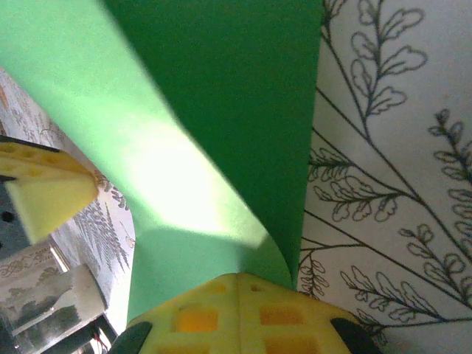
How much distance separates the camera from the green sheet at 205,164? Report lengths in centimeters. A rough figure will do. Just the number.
8
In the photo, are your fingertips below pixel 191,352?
No.
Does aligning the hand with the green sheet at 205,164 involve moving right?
No.
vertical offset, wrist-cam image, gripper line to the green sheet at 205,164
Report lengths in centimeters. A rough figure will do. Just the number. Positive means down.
-4
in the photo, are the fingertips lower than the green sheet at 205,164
Yes.
